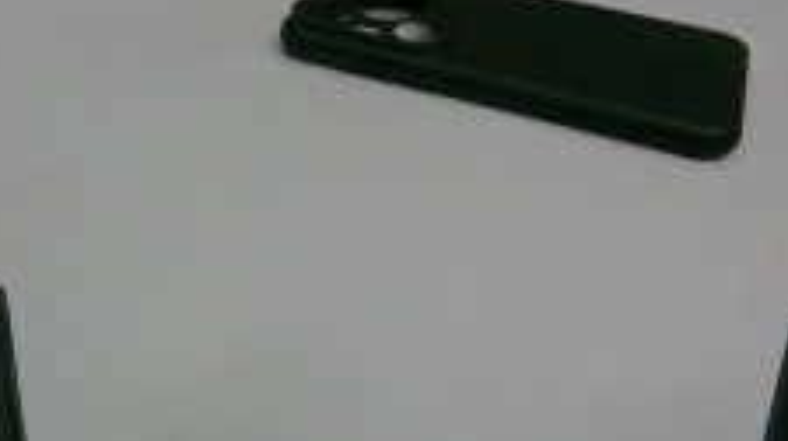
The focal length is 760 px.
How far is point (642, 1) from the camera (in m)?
0.326
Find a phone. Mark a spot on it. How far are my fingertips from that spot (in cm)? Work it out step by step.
Where the fingertips would meet: pixel (387, 345), depth ≈ 11.4 cm
Phone: pixel (527, 47), depth ≈ 27.6 cm
Ahead = object depth - fingertip depth = 27.6 - 11.4 = 16.2 cm
Right of the fingertips ≈ 6.5 cm
Down from the fingertips ≈ -9.8 cm
Total distance = √(ahead² + right² + down²) = √(16.2² + 6.5² + (-9.8)²) = 20.0 cm
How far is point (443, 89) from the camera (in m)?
0.268
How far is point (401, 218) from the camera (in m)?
0.224
